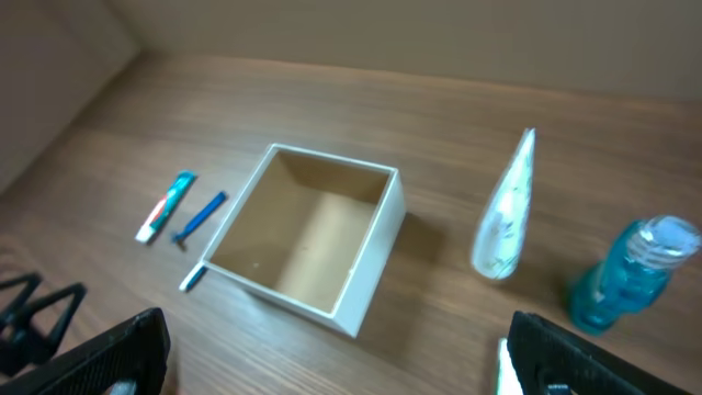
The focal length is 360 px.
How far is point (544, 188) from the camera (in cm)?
47.3
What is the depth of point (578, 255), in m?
0.42
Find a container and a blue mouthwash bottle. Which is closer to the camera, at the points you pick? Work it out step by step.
Container: at (301, 246), depth ≈ 51.8 cm
Blue mouthwash bottle: at (622, 284), depth ≈ 28.1 cm
Depths: 28.1 < 51.8
Closer: blue mouthwash bottle
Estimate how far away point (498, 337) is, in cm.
39.5
